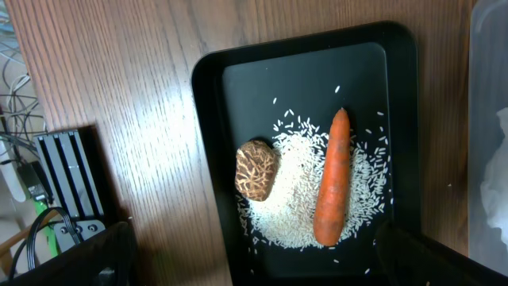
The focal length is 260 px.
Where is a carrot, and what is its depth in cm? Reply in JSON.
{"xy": [330, 205], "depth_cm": 24.9}
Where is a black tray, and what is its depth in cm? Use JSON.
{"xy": [359, 58], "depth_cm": 23.7}
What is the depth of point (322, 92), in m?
0.25
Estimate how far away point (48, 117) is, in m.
0.30
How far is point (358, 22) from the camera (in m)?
0.23
